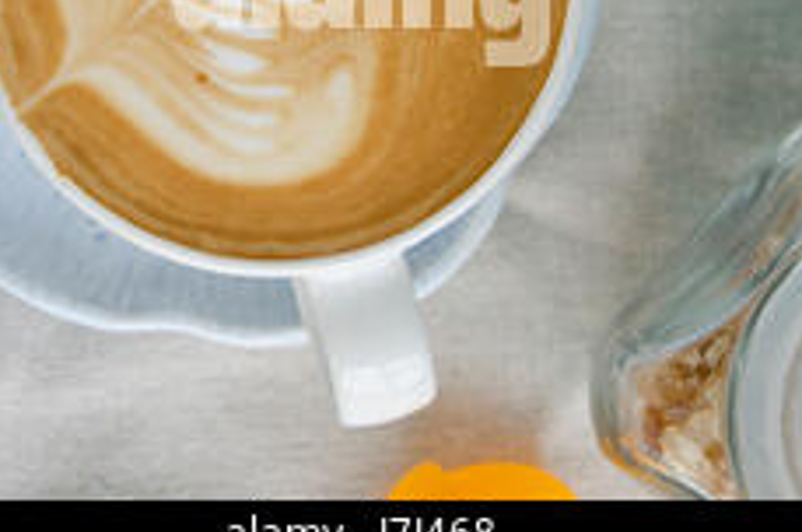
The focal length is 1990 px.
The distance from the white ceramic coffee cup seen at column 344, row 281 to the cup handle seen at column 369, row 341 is 1.1 centimetres.
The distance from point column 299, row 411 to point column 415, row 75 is 8.6 centimetres.
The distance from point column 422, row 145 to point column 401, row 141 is 0.4 centimetres.
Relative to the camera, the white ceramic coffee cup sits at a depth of 34.6 centimetres.
